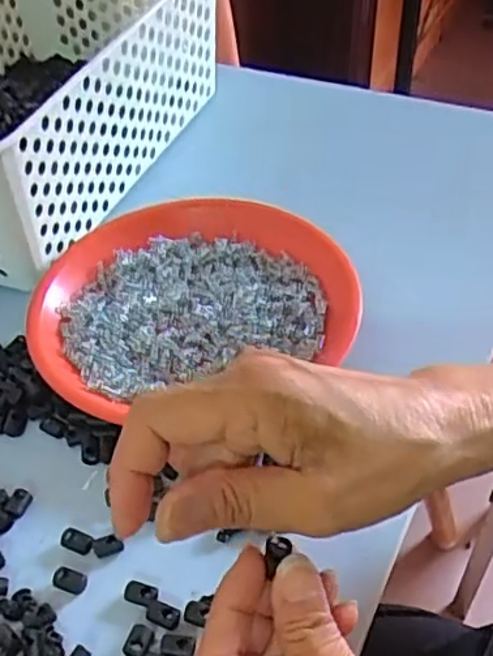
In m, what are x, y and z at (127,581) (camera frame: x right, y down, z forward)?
(-0.058, 0.123, 0.343)

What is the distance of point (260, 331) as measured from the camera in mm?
450

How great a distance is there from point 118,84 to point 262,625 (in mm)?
375

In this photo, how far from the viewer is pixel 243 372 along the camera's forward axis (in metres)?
0.258

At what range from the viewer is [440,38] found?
1.970 meters

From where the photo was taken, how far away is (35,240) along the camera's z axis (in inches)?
18.82

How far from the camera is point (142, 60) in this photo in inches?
20.91

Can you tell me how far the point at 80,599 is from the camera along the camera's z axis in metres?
0.340

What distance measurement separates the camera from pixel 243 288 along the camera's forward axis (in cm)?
47.9

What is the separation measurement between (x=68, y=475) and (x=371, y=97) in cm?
41.8

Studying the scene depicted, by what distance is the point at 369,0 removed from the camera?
1846mm

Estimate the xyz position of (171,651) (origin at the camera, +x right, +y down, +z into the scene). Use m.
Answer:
(-0.034, 0.146, 0.315)

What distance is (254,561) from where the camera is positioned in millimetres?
261

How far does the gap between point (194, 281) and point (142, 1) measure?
0.281 m

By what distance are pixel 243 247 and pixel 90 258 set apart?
0.328 feet

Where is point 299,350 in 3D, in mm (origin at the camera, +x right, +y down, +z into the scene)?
(31, 15, 443)

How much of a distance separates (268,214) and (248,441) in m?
0.274

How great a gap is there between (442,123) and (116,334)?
340mm
